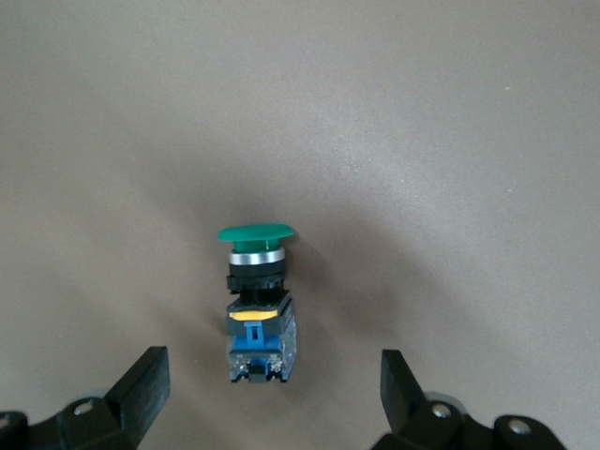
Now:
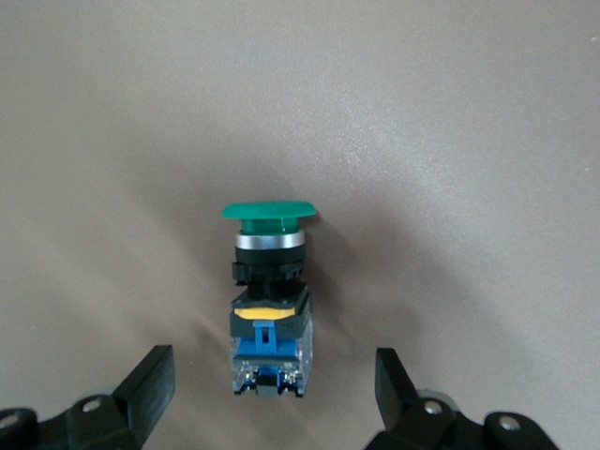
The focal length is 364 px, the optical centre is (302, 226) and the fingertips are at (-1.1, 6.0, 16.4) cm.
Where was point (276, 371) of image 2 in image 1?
[264, 362]
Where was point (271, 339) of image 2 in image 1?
[259, 336]
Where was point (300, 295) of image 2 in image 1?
[282, 300]
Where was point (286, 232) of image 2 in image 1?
[269, 250]
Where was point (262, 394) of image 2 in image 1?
[254, 381]
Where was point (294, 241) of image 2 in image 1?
[276, 257]
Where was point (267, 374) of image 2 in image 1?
[257, 365]
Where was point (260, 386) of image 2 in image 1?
[252, 375]
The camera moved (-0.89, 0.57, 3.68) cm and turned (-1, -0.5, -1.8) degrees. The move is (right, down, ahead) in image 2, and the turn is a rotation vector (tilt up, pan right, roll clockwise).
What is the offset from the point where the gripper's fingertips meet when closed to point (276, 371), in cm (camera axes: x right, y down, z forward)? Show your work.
In image 1: (264, 362)
Lens distortion: small
Corrected for the turn = (264, 362) rotated by (1, 0.5, 1.8) degrees = (263, 353)
Disparity in y = 353 - 371 = -18 px
Pixels from centre = 353 - 226 = 127 px
Depth = (focal length · move down - pixels from centre · move ahead) / disparity = (364 · 0.57 - 127 · 3.68) / (-18) = (207.48 - 467.36) / (-18) = -259.88 / (-18) = 14.4 cm
Right of the camera = (x - centre x) · depth / focal length = (276 - 302) · 14.4 / 364 = -1.0 cm
Down from the camera = (y - centre y) · depth / focal length = (371 - 226) · 14.4 / 364 = 5.7 cm
Offset = (right, down, depth) - fingertips = (-1.0, 5.7, 14.4) - (-1.1, 6.0, 16.4) = (0.1, -0.3, -2.0) cm
If I closed now, would that point be between the fingertips? yes
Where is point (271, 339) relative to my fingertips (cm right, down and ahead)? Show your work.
In image 1: (259, 336)
Lens distortion: small
Corrected for the turn = (259, 336) rotated by (1, 0.5, 1.8) degrees = (259, 328)
Disparity in x = 259 - 271 = -12 px
Pixels from centre = 259 - 302 = -43 px
Depth = (focal length · move right - pixels from centre · move ahead) / disparity = (364 · (-0.89) - (-43) · 3.68) / (-12) = (-323.96 - (-158.24)) / (-12) = -165.72 / (-12) = 13.8 cm
Right of the camera = (x - centre x) · depth / focal length = (271 - 302) · 13.8 / 364 = -1.2 cm
Down from the camera = (y - centre y) · depth / focal length = (339 - 226) · 13.8 / 364 = 4.3 cm
Offset = (right, down, depth) - fingertips = (-1.2, 4.3, 13.8) - (-1.1, 6.0, 16.4) = (-0.1, -1.7, -2.6) cm
If I closed now, would that point be between the fingertips? no
